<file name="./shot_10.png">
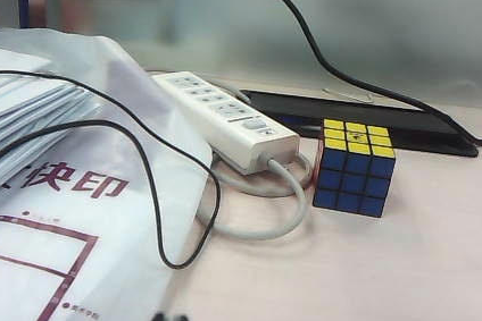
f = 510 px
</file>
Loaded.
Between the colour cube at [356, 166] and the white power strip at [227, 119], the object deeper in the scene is the white power strip.
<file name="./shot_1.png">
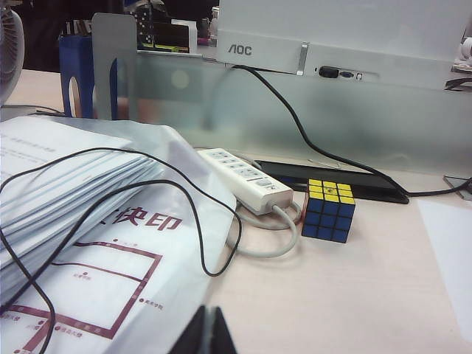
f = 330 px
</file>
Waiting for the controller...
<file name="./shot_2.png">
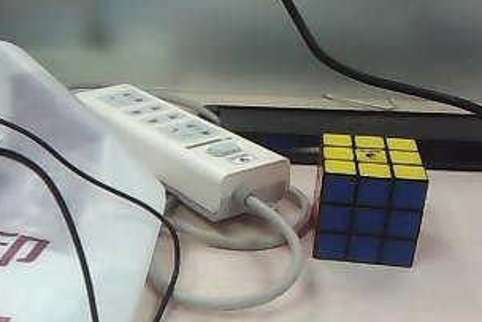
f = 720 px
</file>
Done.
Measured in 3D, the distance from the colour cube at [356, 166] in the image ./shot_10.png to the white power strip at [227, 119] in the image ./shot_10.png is 12.7cm.
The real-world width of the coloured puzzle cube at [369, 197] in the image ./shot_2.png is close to 5.7cm.
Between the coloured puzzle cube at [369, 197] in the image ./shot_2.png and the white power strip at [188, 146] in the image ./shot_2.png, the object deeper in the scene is the white power strip.
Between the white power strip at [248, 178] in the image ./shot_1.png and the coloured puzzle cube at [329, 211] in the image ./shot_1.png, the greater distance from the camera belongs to the white power strip.
